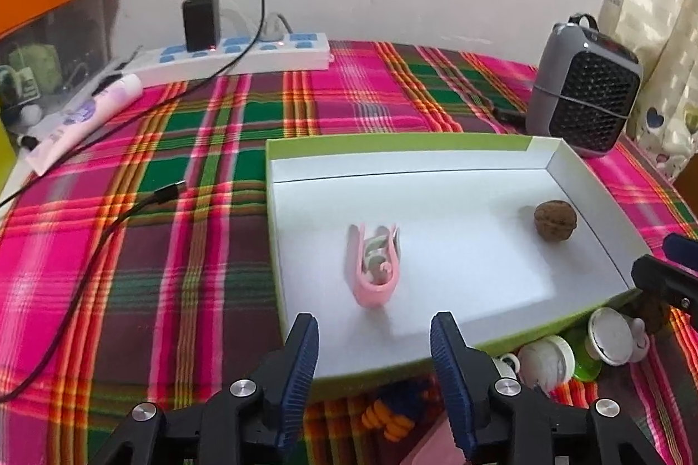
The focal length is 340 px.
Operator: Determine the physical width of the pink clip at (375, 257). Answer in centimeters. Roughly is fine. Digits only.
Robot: 2
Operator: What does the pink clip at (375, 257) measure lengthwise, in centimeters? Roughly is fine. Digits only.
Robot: 4
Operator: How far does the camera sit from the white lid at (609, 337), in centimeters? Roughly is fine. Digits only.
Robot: 14
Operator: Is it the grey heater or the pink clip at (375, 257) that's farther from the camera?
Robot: grey heater
